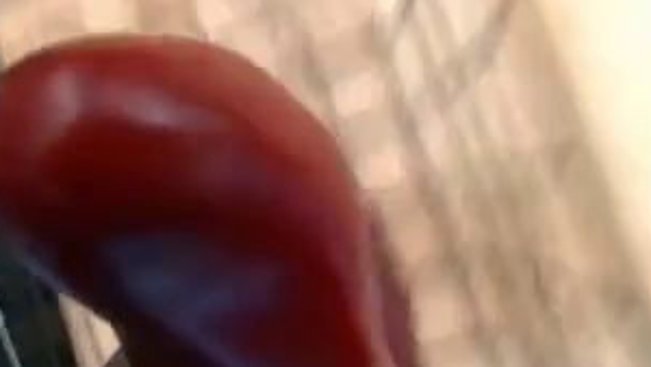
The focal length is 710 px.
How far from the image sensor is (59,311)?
28.9 centimetres

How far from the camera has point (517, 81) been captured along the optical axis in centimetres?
25.1

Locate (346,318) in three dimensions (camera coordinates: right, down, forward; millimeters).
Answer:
(2, 13, 69)

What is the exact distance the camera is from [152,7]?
27.8cm

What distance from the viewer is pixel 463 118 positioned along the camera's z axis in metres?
0.26

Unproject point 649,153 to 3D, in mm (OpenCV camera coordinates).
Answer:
(99, -8, 244)

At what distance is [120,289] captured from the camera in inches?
2.42

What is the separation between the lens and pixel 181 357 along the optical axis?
66 millimetres

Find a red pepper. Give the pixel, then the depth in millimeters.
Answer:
(196, 272), 62 millimeters

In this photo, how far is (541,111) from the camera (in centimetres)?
25.0

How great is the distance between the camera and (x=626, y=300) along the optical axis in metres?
0.25

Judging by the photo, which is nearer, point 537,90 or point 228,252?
point 228,252

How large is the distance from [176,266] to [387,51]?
20.8 cm

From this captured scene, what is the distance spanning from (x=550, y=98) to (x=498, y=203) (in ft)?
0.12

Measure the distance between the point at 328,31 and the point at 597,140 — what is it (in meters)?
0.10

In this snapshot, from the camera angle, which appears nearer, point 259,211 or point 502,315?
point 259,211
